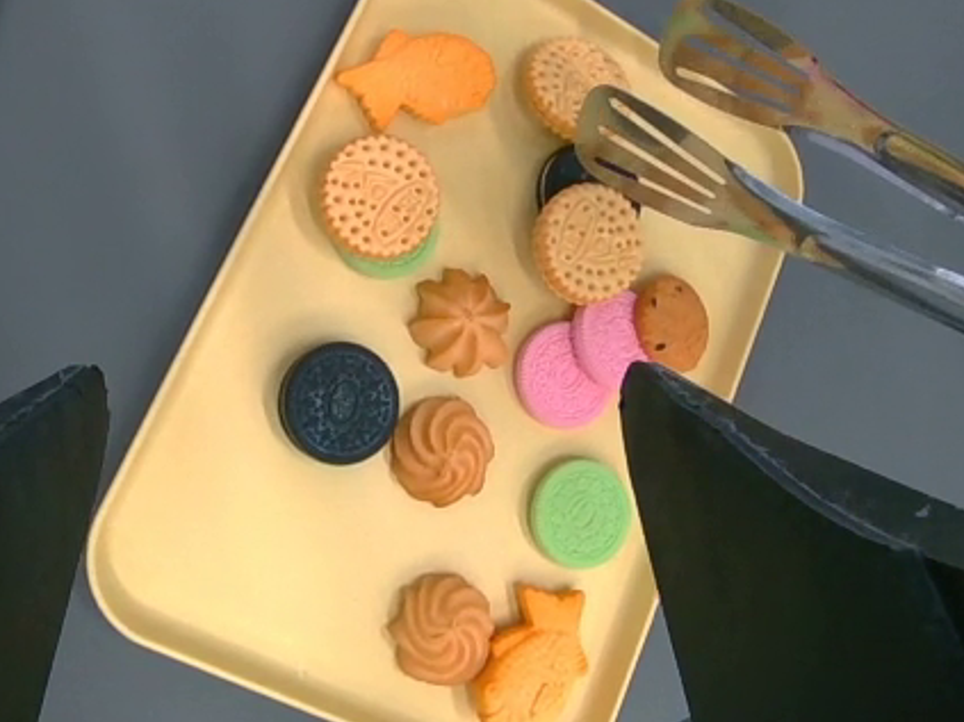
what move in the camera's directions, left/right, up/down and forward/back, gets the tray located at (249, 561) to where the round tan cookie located at (584, 235) is?
right 130 millimeters, up 120 millimeters, forward 28 millimeters
Does the brown cookie located at (671, 317) appear to the left or to the right of the tray located at (249, 561) in the frame?
right
In image coordinates, must the brown cookie located at (671, 317) move up or down to reach the tray located at (249, 561)?
down
Hey, if I nudge the gripper 230 millimeters forward, are the fingertips going to end up past the brown cookie located at (671, 317)?
yes
